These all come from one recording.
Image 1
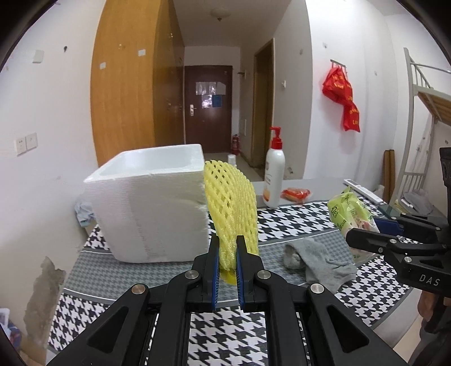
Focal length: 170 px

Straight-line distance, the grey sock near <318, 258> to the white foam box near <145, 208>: 284 mm.
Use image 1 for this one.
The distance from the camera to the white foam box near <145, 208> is 214 mm.
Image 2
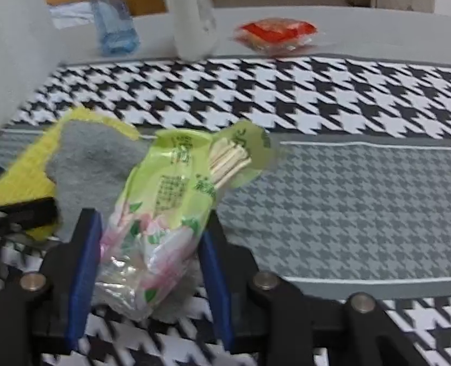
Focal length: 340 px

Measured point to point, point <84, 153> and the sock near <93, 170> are 12 mm apart.
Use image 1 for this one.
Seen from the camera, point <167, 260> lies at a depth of 265 mm.
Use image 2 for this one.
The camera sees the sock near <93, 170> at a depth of 188 mm.
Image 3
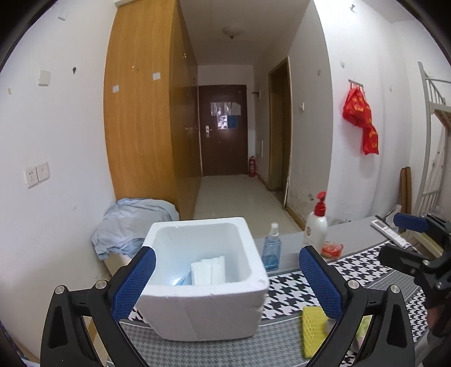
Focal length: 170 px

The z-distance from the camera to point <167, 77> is 1006 mm.
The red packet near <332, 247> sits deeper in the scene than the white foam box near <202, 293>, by 240 mm.
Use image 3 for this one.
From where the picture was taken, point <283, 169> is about 2657 mm away.
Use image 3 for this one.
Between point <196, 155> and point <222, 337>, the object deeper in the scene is point <196, 155>.
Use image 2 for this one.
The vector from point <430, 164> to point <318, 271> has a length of 120 mm.
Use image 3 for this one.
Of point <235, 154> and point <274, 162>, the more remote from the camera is point <235, 154>.
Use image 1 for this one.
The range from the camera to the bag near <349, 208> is 150 mm.
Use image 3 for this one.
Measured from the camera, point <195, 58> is 2430 mm away.
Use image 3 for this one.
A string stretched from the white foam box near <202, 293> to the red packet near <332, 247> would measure 406 mm.
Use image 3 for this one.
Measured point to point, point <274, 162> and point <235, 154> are 1227 mm apart.
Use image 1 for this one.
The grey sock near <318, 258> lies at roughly 256 mm from the camera.
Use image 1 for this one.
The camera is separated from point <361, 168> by 1528 mm.
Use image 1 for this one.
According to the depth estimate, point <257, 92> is 2403 mm from the camera.
